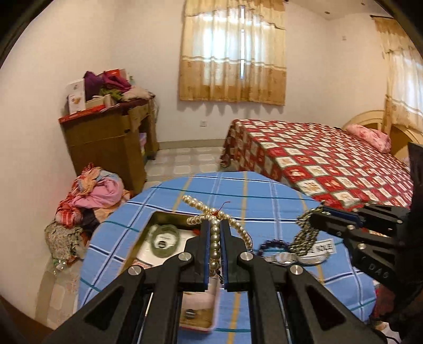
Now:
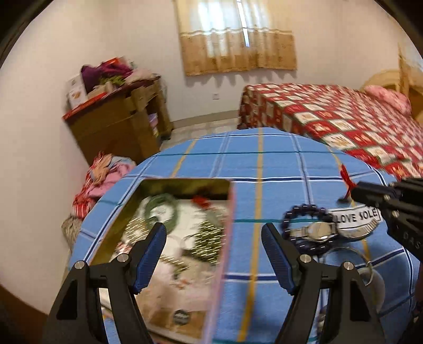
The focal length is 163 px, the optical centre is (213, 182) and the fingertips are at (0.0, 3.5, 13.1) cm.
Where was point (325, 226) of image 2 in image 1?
[288, 255]
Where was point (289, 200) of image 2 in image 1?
[263, 236]
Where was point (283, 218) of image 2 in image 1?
[259, 249]
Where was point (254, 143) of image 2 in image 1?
[240, 187]
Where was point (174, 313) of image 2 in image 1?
[185, 311]
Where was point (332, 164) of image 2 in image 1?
[300, 209]
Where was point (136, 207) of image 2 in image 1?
[147, 232]
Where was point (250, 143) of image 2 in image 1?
[237, 186]
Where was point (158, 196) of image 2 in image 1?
[165, 226]
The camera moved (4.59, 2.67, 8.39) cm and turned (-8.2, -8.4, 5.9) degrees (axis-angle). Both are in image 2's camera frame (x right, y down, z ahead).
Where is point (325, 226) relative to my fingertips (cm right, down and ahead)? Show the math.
Match in image 1: (288, 255)
Lens distortion: too large to triangulate
Depth by eye ≈ 16.5 cm
Right of the camera ≈ 14.2 cm
Down from the camera ≈ 5.5 cm
Offset = (right, down, depth) - fingertips = (14.2, 5.5, 16.5) - (0.0, 3.5, 13.1) = (14.2, 2.0, 3.4) cm
Is that point where the fingertips would close? no
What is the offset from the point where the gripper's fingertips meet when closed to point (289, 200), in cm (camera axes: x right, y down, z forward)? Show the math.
Match in image 1: (263, 236)
Lens distortion: small
Without the rotation = (263, 236) rotated by (8.2, 8.4, -5.9) degrees = (293, 207)
Disparity in y = 207 - 200 = 7 px, too small to triangulate
Depth by eye ≈ 22.1 cm
Right of the camera ≈ 11.1 cm
Down from the camera ≈ 2.7 cm
Offset = (right, down, depth) - fingertips = (11.1, 2.7, 22.1) - (0.0, 3.5, 13.1) = (11.1, -0.8, 9.0) cm
Is that point where the fingertips would close? no
